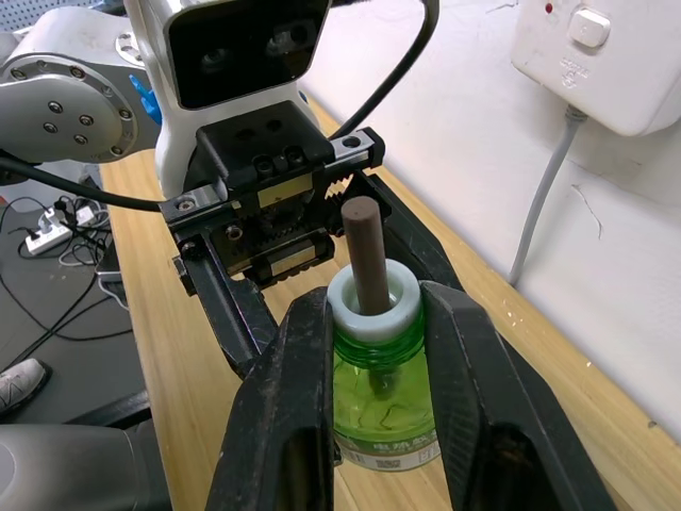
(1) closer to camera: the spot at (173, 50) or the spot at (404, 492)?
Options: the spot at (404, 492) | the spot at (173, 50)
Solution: the spot at (173, 50)
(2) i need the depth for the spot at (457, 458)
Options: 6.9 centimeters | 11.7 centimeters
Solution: 6.9 centimeters
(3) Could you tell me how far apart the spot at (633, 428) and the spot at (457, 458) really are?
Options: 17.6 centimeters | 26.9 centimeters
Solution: 26.9 centimeters
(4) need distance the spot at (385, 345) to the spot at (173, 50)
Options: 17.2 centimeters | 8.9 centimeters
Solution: 8.9 centimeters
